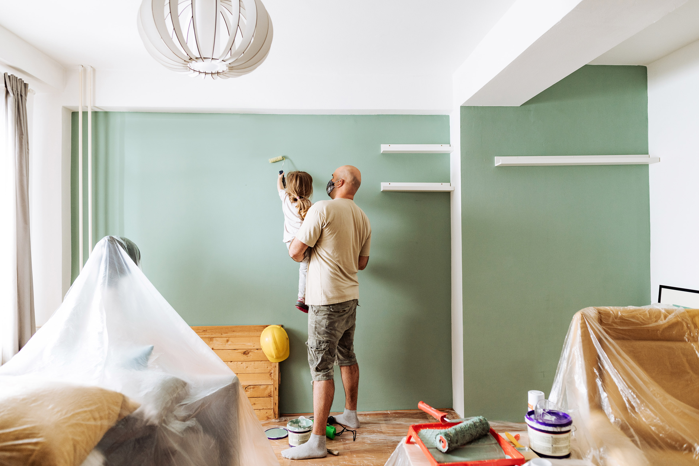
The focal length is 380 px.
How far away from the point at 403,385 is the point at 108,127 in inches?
110

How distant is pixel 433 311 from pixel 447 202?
80 cm

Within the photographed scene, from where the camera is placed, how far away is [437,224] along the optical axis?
109 inches

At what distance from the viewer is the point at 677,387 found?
4.42 ft

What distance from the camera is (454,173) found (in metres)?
2.70

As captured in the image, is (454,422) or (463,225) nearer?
(454,422)

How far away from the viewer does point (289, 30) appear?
83.1 inches

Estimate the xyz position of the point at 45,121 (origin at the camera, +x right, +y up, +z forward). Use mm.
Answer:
(-2059, 757, 2541)

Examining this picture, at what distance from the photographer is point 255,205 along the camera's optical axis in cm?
270

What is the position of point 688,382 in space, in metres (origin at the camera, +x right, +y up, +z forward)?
(1.22, -0.54, 1.35)

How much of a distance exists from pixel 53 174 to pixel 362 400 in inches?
104

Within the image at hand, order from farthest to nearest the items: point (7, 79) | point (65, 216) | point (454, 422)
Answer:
point (65, 216), point (7, 79), point (454, 422)

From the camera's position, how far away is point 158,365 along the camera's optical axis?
1.30 metres

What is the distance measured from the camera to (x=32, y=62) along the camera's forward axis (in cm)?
228

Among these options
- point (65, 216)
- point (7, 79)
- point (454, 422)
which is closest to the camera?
point (454, 422)

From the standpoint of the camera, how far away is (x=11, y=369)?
1.19 meters

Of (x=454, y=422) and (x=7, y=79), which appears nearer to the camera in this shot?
(x=454, y=422)

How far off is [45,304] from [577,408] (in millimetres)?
3113

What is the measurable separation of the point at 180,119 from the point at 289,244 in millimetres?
1195

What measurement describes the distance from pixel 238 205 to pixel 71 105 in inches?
50.9

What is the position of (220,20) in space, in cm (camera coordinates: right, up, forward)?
(-42, 69, 123)

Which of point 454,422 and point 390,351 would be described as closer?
point 454,422

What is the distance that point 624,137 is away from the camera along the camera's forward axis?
262 centimetres
